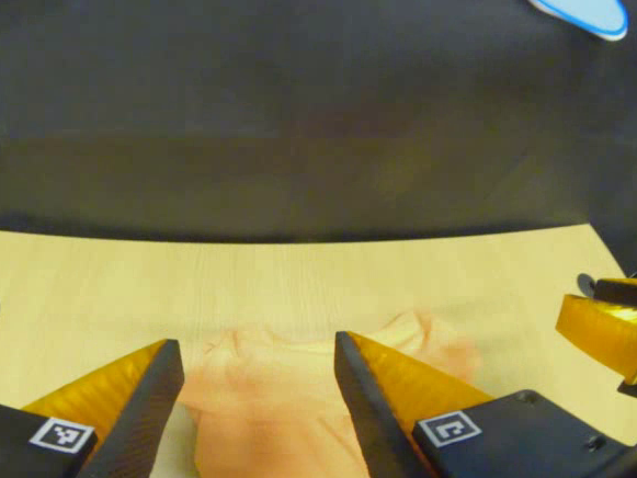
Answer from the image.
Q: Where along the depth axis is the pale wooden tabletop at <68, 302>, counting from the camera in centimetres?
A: About 37 centimetres from the camera.
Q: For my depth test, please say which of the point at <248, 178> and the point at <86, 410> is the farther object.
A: That's the point at <248, 178>.
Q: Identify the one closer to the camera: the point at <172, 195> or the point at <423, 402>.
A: The point at <423, 402>, I think.
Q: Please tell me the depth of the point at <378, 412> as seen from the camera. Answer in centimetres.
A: About 10 centimetres from the camera.
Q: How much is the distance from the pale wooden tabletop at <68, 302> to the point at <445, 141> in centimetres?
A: It comes to 55 centimetres.
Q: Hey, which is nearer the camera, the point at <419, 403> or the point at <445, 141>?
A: The point at <419, 403>, I think.
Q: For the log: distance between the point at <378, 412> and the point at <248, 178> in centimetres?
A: That's roughly 35 centimetres.
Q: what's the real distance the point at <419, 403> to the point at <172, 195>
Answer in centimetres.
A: About 38 centimetres, straight-line.
